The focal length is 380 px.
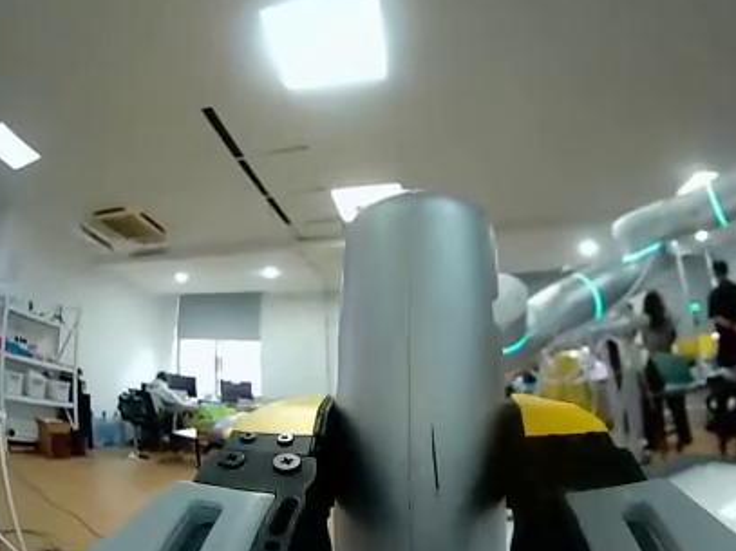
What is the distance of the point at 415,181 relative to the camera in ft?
10.263

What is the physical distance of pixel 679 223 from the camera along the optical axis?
1.754 ft

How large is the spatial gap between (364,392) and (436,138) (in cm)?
271.7

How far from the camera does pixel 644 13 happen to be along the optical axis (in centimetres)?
131.6

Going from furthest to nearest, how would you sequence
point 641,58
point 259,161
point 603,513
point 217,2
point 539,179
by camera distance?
1. point 539,179
2. point 259,161
3. point 641,58
4. point 217,2
5. point 603,513

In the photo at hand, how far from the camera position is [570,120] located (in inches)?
90.63

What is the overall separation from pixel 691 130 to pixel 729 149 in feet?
2.706

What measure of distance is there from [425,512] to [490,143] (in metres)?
2.882

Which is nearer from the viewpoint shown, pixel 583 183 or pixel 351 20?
pixel 351 20

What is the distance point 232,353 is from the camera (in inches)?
205.99

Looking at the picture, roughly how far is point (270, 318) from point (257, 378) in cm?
86.4

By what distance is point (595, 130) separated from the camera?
7.827 feet

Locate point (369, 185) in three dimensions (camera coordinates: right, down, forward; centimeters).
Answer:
(0.7, -75.8, 316.8)

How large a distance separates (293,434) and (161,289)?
6117mm

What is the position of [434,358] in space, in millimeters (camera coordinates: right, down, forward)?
(15, 20, 89)

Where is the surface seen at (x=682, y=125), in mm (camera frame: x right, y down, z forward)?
(2554, -1191, 2171)

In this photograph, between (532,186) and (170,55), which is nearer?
(170,55)

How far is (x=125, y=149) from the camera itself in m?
2.412

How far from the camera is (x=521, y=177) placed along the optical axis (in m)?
3.059

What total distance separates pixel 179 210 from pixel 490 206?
3.038 metres

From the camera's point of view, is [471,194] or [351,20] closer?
[351,20]

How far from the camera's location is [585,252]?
449.2cm

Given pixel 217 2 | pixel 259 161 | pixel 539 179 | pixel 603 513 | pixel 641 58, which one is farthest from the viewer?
pixel 539 179
